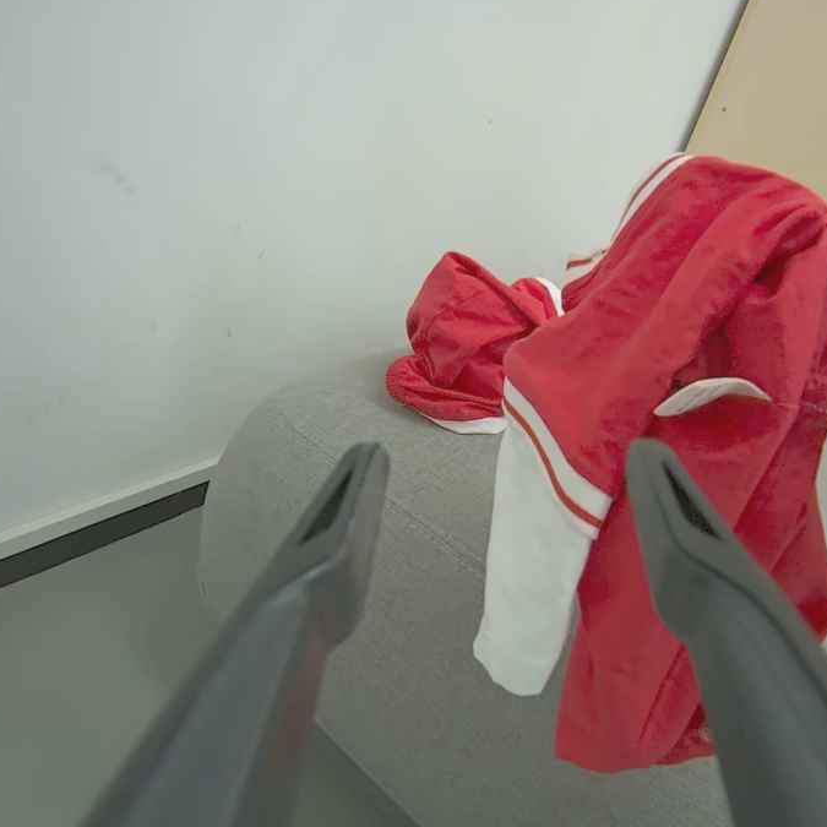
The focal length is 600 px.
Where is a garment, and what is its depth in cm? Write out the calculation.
Pixel: (473, 314)
Edge pixels: (431, 419), (499, 281)
Span in pixels = √((499 − 431)² + (419 − 281)²) = 154 px
Actual span ≈ 12.8 cm
Distance from the camera = focal length × actual span ÷ span in pixels = 600 × 12.8 ÷ 154 = 49.9 cm
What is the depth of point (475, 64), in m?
0.83
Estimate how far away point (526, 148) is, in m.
1.04
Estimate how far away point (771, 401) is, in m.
0.20
